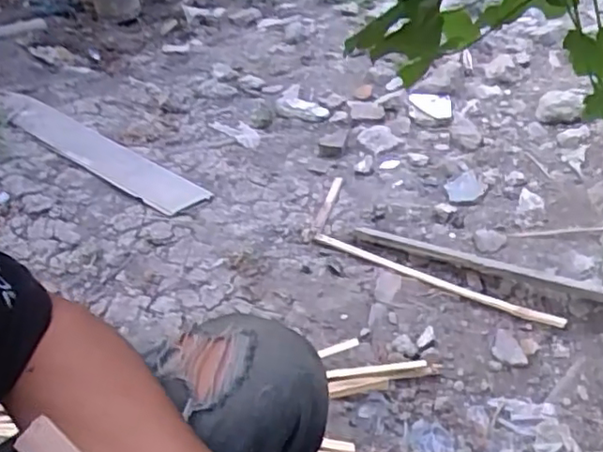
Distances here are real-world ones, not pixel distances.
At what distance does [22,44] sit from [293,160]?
3.752 feet

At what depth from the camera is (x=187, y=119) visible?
1655 millimetres

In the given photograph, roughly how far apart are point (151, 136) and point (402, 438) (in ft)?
3.218

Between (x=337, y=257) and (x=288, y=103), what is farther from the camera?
(x=288, y=103)

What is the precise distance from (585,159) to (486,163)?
21.6 cm

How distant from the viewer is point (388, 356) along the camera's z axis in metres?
1.051

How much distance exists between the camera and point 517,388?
1.011 meters

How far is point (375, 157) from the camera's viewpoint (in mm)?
1484

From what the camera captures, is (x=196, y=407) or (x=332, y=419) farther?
(x=332, y=419)

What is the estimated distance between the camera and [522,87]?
63.01 inches

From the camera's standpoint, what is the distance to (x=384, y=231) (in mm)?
1293

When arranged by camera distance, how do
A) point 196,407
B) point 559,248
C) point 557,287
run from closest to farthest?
point 196,407, point 557,287, point 559,248

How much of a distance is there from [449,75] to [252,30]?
2.258 feet

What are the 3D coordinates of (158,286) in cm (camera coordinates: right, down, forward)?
(-25.9, 10.9, 117.2)

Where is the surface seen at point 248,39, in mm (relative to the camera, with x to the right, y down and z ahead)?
(-164, -573, 1980)

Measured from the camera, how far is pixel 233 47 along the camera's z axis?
78.22 inches

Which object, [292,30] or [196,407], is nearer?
[196,407]

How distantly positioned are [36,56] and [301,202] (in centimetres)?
120.7

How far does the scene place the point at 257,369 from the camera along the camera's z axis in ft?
1.422

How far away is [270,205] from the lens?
4.499 feet

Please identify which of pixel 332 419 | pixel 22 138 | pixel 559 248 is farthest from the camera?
pixel 22 138

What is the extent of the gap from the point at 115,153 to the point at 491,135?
2.906ft

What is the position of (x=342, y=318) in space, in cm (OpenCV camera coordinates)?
(7.3, 16.4, 113.2)
